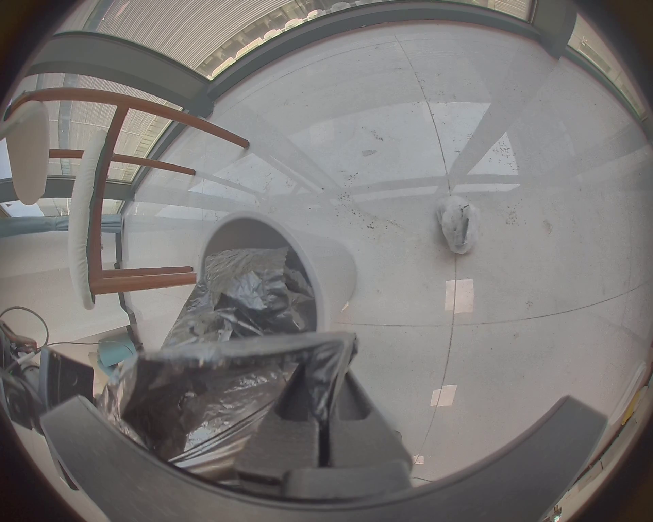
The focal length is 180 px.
the point at x=169, y=182 vs the point at x=345, y=137 closest	the point at x=345, y=137
the point at x=438, y=345 vs the point at x=454, y=247 closest	the point at x=454, y=247
the point at x=322, y=301 vs the point at x=377, y=189 closest	the point at x=322, y=301
the point at x=226, y=123 z-depth	52.5 centimeters
dist the point at x=322, y=301 to the point at x=438, y=345	34.6 centimeters
